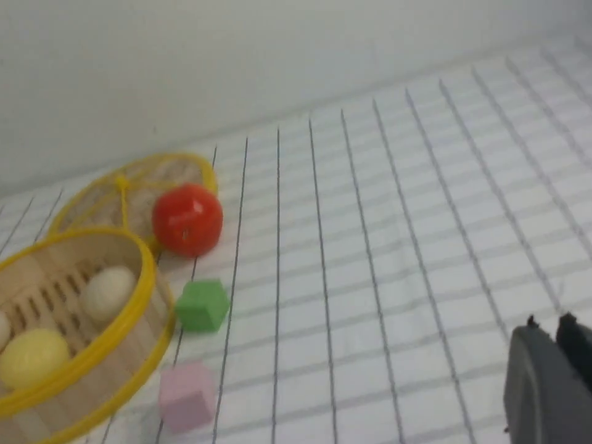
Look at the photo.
Input: Can you tell how far point [516, 105] is from the camera?
Output: 688 mm
Input: Can you tell how far point [585, 337] is from the camera?
Output: 98 mm
Input: Can you tell how far point [196, 85] is from the camera?
Output: 807 mm
Input: Can you tell how far point [255, 324] is from the camera?
Output: 533 mm
Input: Can you tell how far point [364, 251] is from the camera?
Output: 567 mm
Input: Can you tell how far point [589, 335] is from the camera?
Output: 99 mm
Input: Compute the depth of point [248, 190] in camera coordinates.
Output: 724 mm
